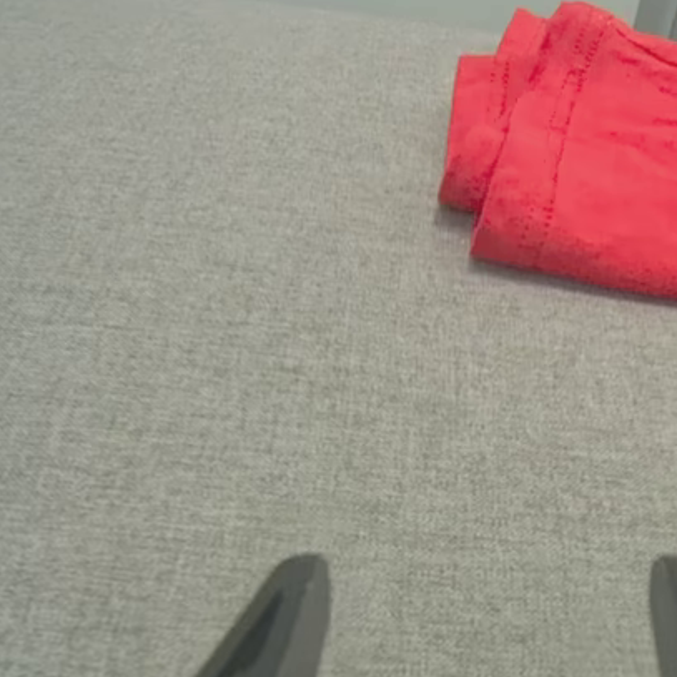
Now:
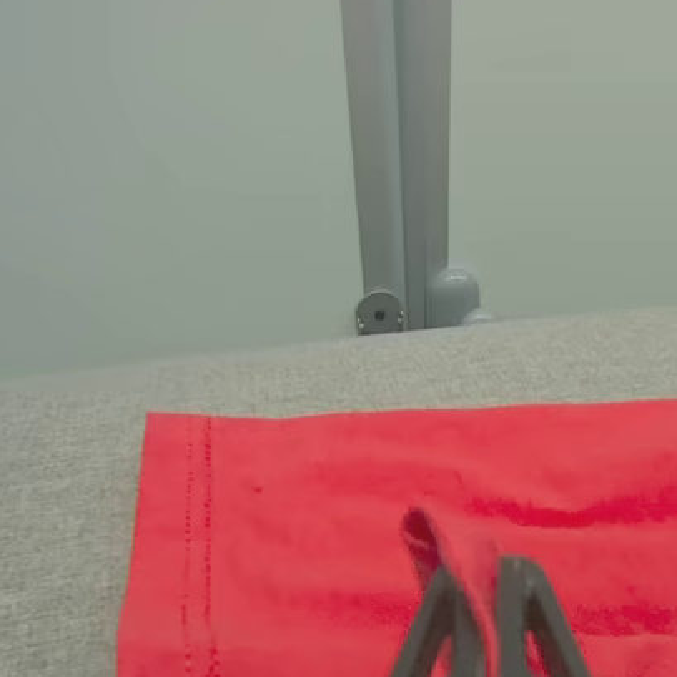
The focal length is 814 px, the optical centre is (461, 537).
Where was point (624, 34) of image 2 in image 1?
out of view
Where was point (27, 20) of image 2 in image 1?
out of view
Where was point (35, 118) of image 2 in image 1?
out of view
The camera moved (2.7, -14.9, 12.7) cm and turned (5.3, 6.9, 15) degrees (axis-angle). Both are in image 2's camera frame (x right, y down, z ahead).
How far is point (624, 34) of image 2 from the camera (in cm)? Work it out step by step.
Match in image 1: out of view, so can't triangulate
Depth ≈ 54.9 cm
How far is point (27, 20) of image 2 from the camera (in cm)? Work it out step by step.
Match in image 1: out of view, so can't triangulate
Depth ≈ 45.0 cm
